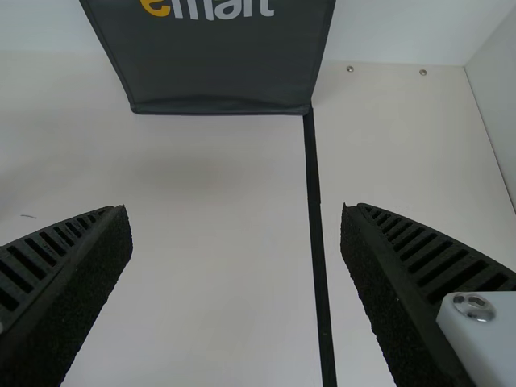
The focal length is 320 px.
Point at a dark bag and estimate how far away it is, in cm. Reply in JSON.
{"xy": [187, 56], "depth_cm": 41.7}
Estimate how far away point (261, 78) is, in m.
0.459
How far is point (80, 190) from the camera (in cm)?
46.2
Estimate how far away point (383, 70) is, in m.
0.592
